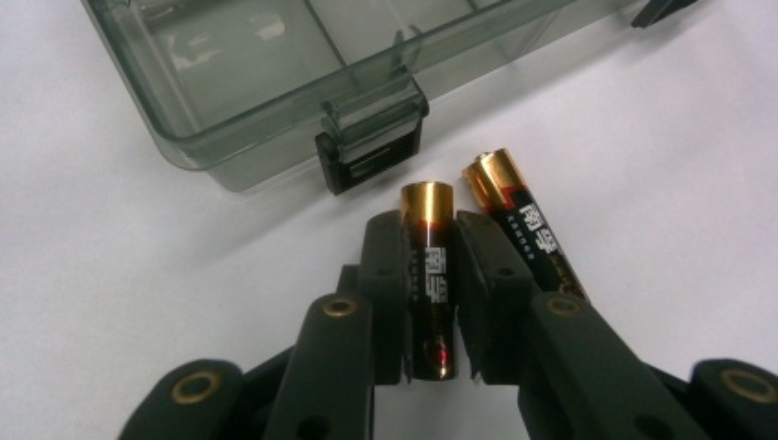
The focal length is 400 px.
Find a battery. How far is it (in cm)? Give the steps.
Position in the image: (428, 197)
Opposite edges: (427, 182), (431, 380)
Size in the image = √((431 − 427)² + (380 − 182)²) = 198 px
Real size ≈ 4.6 cm
Depth = focal length × real size / size in the image = 400 × 4.6 / 198 = 9.3 cm
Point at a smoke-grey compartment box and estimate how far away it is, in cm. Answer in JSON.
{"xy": [266, 77], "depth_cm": 11.5}
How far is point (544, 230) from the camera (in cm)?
10.6
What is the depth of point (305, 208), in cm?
11.1
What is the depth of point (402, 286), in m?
0.07
